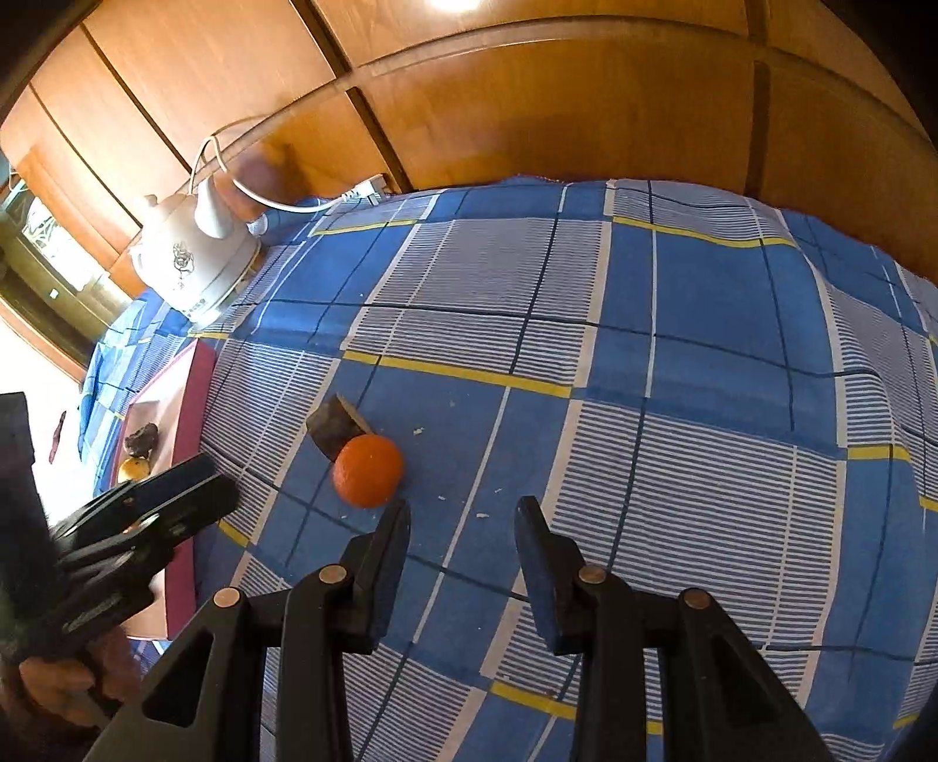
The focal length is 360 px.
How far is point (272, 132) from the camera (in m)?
0.312
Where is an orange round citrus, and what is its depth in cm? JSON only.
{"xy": [369, 464], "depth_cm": 17.3}
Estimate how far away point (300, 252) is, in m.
0.363
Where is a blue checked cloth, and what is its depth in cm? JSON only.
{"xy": [704, 377], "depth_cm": 16.7}
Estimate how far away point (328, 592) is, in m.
0.068
